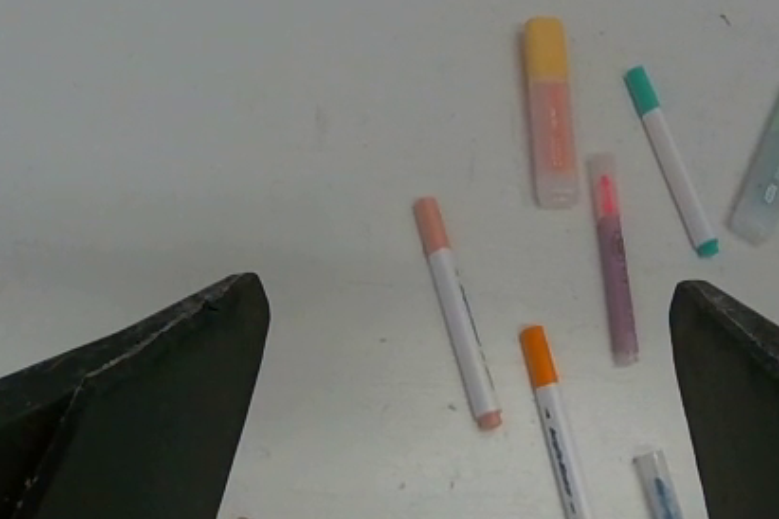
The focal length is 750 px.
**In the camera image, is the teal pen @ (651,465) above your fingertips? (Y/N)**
N.

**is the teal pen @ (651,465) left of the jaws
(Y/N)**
N

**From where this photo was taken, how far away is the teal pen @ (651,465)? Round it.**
Estimated at 14 inches.

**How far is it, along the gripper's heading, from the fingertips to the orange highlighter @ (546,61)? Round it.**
Still 10 inches.

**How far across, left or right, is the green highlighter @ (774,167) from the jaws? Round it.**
From here, 7 inches to the right.

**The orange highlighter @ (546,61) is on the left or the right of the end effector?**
Easy: right.

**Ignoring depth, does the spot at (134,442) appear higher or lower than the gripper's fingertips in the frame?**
In the frame, the spot at (134,442) appears lower than the gripper's fingertips.

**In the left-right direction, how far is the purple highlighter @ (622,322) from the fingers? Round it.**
Best guess: 3 inches to the right.

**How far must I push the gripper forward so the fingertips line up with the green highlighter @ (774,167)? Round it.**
About 9 inches.

